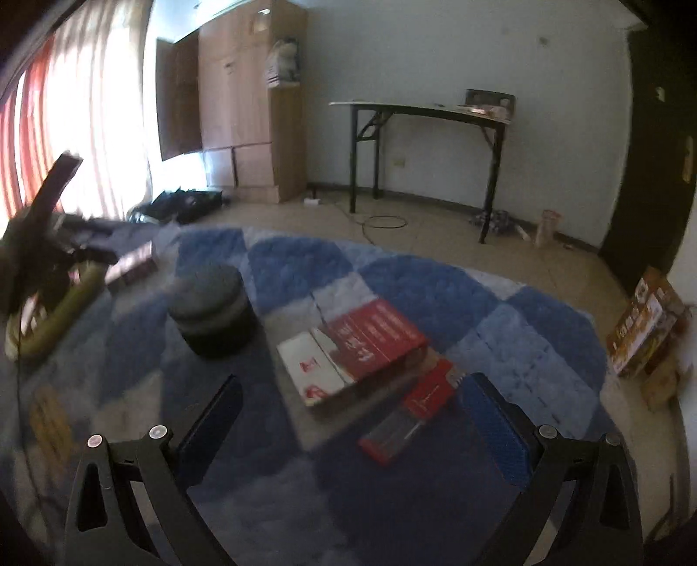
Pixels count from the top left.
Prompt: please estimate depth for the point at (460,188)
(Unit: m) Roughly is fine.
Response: 1.46

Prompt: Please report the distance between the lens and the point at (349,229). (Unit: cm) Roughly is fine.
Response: 133

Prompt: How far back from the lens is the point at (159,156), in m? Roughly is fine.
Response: 1.38

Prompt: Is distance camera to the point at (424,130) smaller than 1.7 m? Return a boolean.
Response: True

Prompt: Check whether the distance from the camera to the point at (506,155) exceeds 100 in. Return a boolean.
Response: False

